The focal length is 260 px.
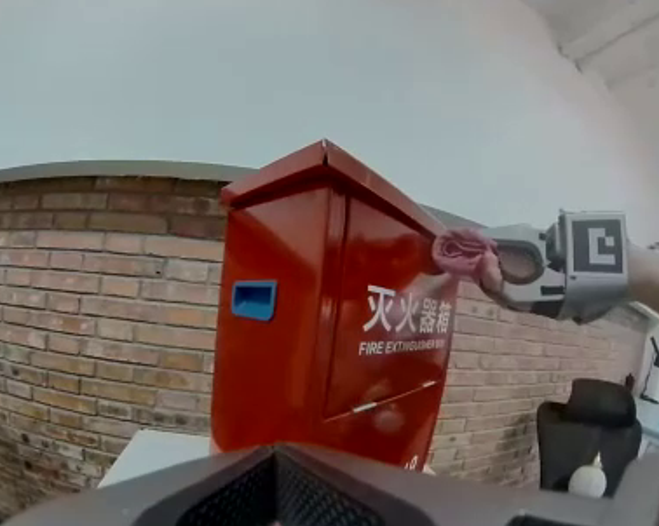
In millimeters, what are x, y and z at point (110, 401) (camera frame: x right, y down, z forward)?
(-590, 366, 494)

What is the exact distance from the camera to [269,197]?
10.39 inches

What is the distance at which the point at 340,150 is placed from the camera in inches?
8.10

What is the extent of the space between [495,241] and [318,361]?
0.248 meters

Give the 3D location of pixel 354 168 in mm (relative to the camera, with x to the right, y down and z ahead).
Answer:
(22, -77, 216)

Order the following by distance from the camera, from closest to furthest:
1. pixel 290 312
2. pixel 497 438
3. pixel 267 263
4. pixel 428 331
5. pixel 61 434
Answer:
pixel 290 312 < pixel 267 263 < pixel 428 331 < pixel 61 434 < pixel 497 438

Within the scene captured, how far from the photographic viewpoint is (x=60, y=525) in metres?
0.022

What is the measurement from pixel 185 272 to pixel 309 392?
0.556 metres

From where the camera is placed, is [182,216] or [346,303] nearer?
[346,303]

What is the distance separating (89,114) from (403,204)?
2.370 ft

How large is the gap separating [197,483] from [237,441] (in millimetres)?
225

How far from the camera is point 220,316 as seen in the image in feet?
0.987

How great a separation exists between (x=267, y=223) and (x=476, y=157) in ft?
2.498

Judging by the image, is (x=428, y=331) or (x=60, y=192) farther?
(x=60, y=192)

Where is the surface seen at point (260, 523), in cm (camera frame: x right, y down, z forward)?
(-2.2, 10.2, 7.0)

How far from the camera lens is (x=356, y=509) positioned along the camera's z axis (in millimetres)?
56

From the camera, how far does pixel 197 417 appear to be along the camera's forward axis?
1.862 ft

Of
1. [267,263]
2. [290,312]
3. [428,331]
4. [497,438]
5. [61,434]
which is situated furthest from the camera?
[497,438]

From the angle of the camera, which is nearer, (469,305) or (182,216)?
(182,216)

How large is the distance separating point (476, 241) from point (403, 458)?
0.307 metres

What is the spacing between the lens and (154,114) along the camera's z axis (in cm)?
49.8

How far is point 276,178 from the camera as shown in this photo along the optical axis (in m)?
0.233

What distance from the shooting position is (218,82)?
0.551m
